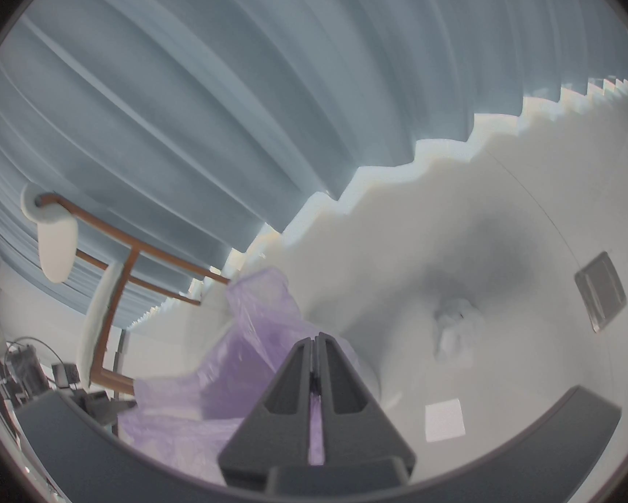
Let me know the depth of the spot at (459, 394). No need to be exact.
I'd say 21 centimeters.
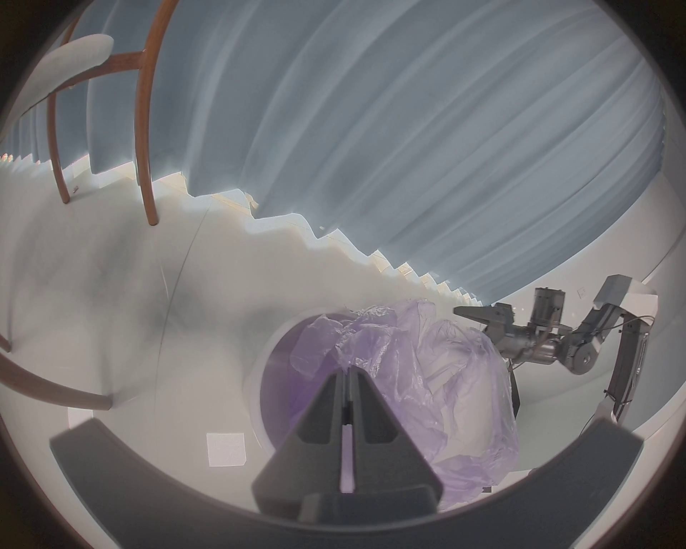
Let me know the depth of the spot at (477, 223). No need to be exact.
I'd say 67 centimeters.
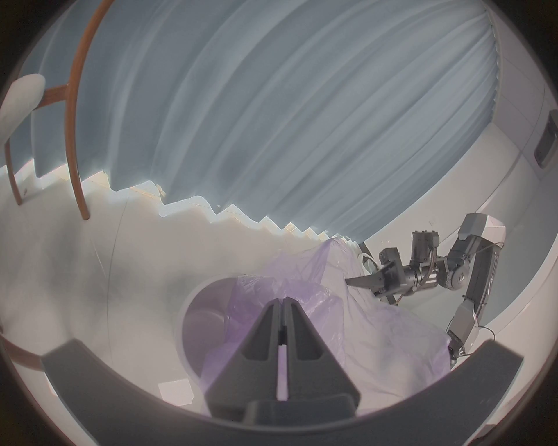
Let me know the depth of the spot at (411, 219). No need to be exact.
I'd say 140 centimeters.
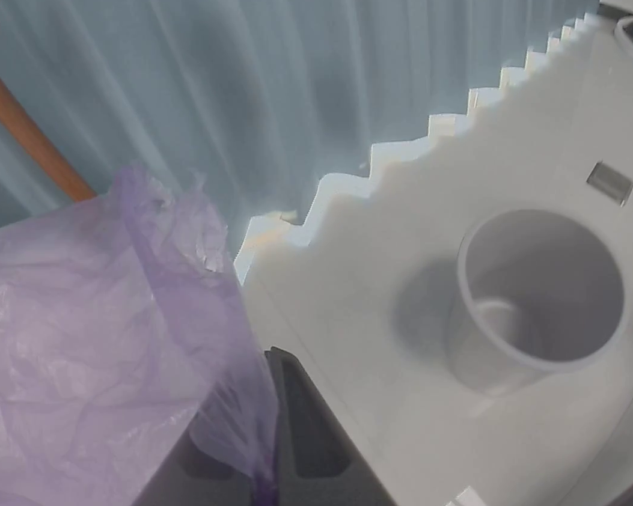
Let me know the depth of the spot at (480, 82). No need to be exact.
I'd say 86 centimeters.
